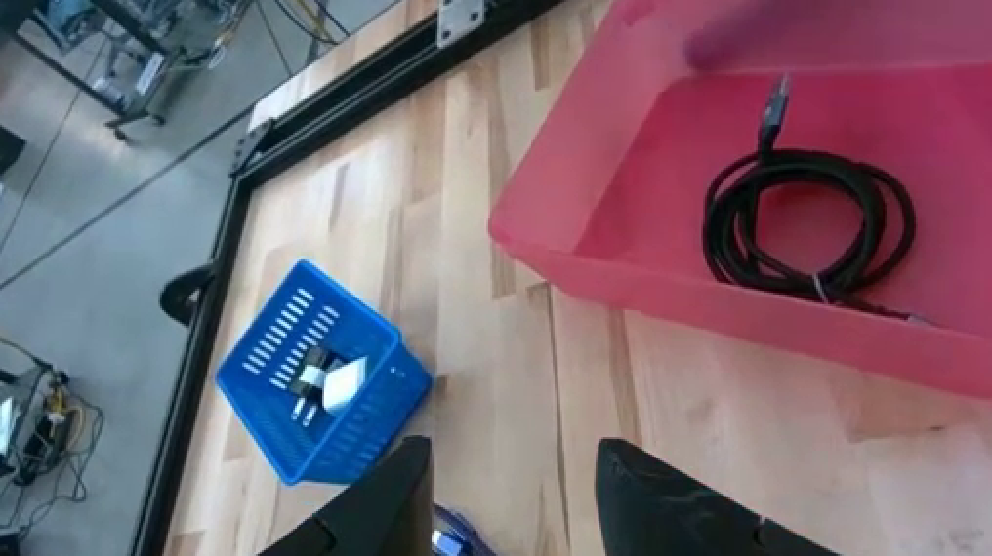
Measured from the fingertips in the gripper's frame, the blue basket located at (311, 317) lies 12.5 cm to the left, 8.5 cm down and 37.4 cm forward.
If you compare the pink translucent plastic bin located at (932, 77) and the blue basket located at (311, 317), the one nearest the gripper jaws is the pink translucent plastic bin.
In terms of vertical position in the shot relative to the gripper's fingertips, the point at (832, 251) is further up.
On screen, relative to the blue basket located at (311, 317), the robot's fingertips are lower.
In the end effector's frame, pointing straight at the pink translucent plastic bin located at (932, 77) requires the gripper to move up.
